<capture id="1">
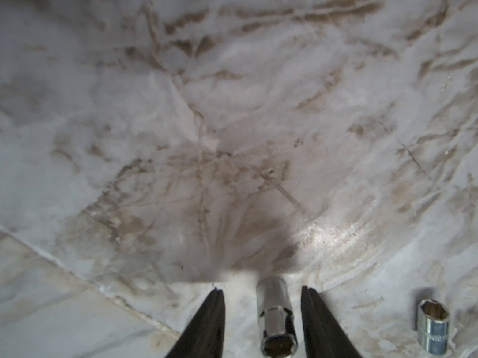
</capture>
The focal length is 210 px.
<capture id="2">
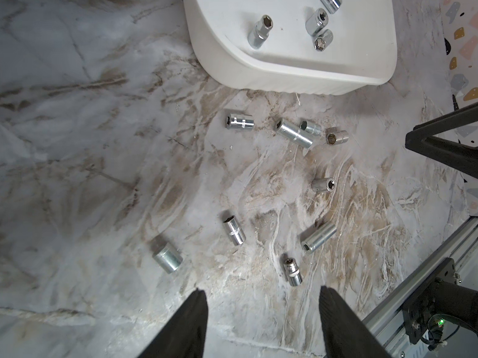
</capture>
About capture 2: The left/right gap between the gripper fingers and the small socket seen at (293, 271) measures 0.032 m to the right.
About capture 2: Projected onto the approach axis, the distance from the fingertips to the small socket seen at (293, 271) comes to 0.100 m.
